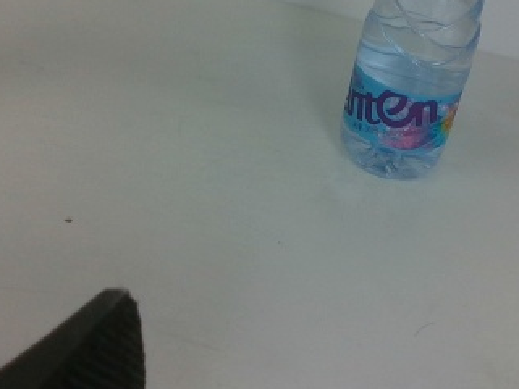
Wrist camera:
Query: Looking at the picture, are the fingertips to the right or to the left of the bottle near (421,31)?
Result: left
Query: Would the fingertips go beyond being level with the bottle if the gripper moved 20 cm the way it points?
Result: no
